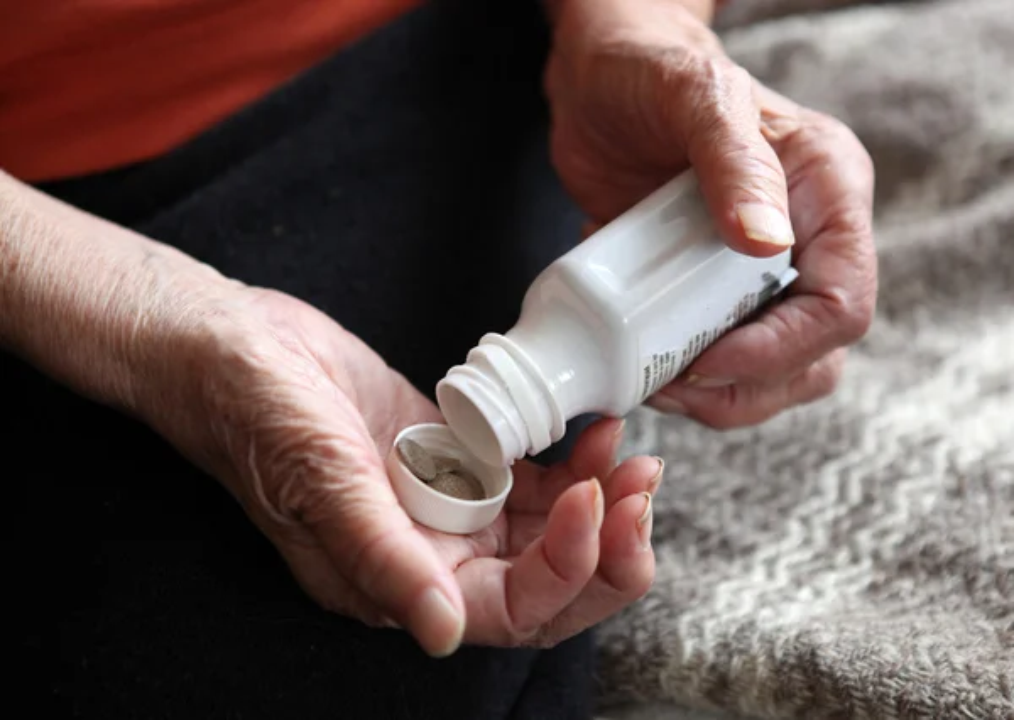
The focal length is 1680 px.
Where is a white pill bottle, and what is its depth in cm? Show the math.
Pixel: (609, 325)
Edge pixels: (453, 433), (788, 250)
Size in the image = √((788 − 453)² + (433 − 250)²) = 382 px
Actual size ≈ 10.4 cm
Distance = focal length × actual size / size in the image = 1680 × 10.4 / 382 = 45.7 cm
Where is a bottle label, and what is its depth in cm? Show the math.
Pixel: (698, 342)
Edge pixels: (641, 384), (779, 283)
Size in the image = √((779 − 641)² + (384 − 283)²) = 171 px
Actual size ≈ 4.8 cm
Distance = focal length × actual size / size in the image = 1680 × 4.8 / 171 = 47.2 cm
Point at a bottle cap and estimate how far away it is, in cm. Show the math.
Pixel: (438, 501)
Edge pixels: (391, 448), (497, 514)
Size in the image = √((497 − 391)² + (514 − 448)²) = 125 px
Actual size ≈ 3.5 cm
Distance = focal length × actual size / size in the image = 1680 × 3.5 / 125 = 47.0 cm
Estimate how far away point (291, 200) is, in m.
0.561
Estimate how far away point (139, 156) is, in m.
0.560
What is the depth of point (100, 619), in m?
0.472
